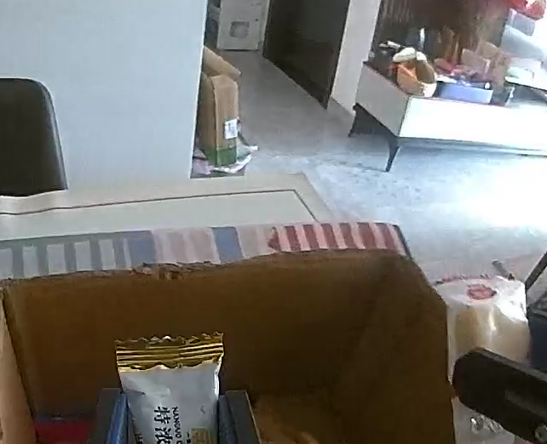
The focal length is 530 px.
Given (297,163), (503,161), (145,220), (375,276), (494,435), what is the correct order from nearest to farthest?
(494,435) → (375,276) → (145,220) → (297,163) → (503,161)

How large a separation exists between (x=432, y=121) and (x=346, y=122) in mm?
548

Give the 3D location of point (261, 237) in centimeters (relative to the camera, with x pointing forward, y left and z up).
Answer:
(54.4, 1.3, -1.6)

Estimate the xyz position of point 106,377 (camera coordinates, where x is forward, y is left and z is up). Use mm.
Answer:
(291, 98, -93)

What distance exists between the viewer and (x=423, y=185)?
2.376m

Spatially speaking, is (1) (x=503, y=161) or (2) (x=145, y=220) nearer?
(2) (x=145, y=220)

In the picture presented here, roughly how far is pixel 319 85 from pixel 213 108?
166.2 cm

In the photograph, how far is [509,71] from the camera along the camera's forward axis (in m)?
2.686

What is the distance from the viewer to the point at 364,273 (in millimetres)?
313

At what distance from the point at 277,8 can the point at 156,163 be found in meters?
2.304

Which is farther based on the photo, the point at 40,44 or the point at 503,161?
the point at 503,161

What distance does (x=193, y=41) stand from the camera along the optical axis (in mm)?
1318

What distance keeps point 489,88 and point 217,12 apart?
192.0cm

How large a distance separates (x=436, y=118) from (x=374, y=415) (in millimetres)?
2169

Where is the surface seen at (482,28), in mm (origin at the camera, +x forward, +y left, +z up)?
(2386, -1088, 980)

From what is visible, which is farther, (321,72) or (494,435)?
(321,72)

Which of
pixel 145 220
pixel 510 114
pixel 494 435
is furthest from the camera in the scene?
pixel 510 114

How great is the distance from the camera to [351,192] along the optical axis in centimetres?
219.6

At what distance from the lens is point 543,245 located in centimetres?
221.2

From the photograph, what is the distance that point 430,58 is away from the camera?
2360 mm

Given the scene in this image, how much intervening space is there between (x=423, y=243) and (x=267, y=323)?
5.873ft

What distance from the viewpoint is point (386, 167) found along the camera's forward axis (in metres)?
2.443

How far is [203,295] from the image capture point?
27.7 cm
